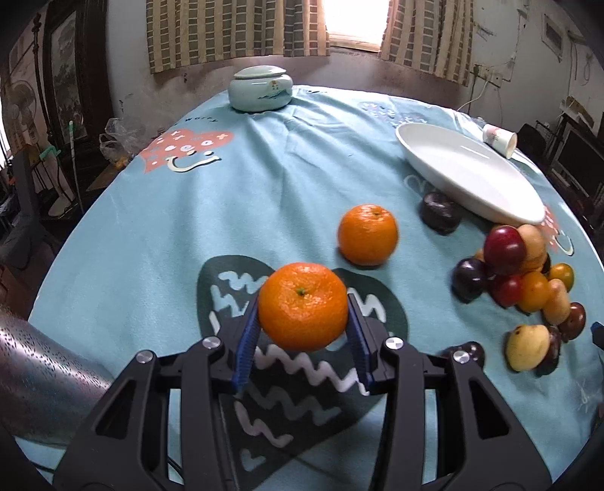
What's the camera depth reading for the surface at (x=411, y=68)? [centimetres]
70.5 centimetres
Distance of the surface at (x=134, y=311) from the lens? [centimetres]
12.9 centimetres
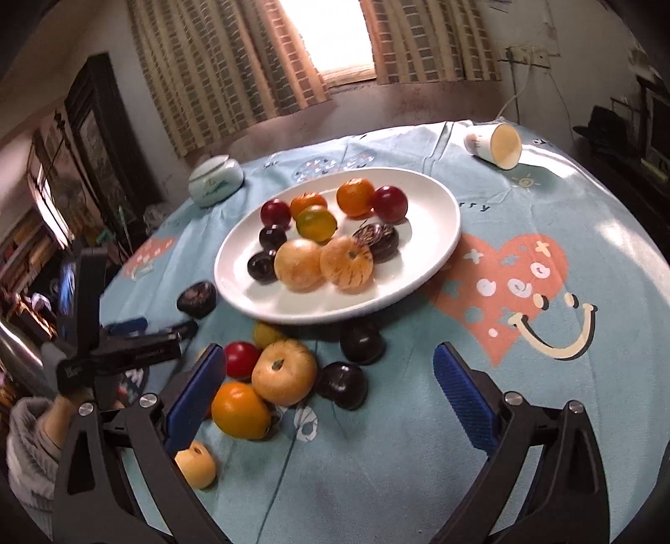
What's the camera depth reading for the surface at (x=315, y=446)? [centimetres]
13.4 centimetres
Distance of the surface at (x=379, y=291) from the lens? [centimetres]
20.3 centimetres
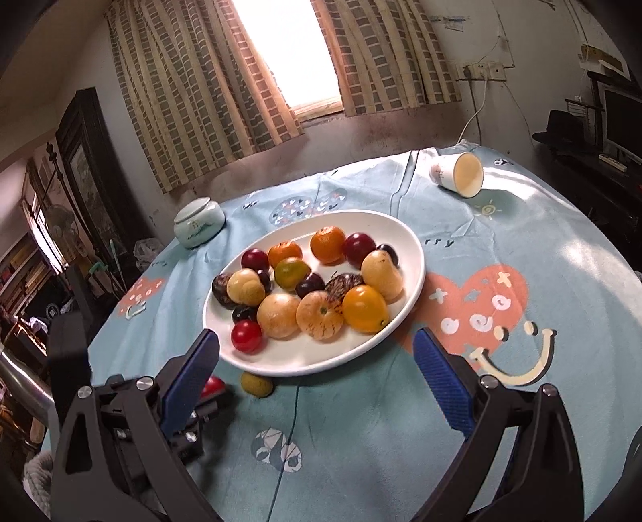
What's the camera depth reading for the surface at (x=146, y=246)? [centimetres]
105.8 centimetres
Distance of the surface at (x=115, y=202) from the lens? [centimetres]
115.7 centimetres
